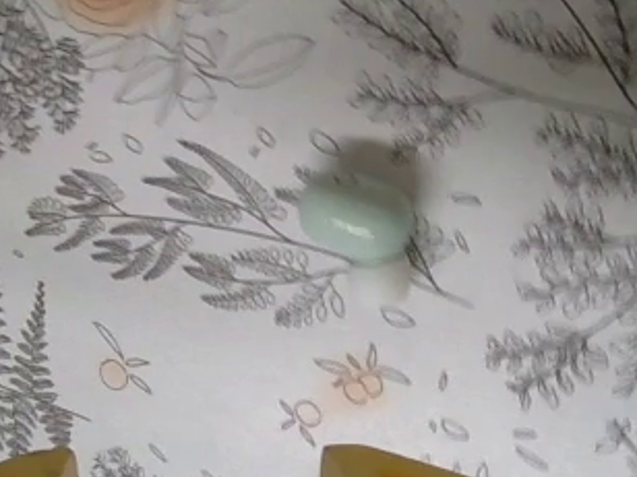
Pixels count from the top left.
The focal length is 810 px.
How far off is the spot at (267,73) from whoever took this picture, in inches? 6.5 inches
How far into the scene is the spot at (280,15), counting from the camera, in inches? 6.3 inches
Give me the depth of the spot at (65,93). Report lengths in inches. 7.4 inches
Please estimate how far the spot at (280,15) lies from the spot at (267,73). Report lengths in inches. 0.5 inches
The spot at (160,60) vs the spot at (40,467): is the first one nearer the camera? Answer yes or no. no
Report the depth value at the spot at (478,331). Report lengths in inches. 6.2 inches
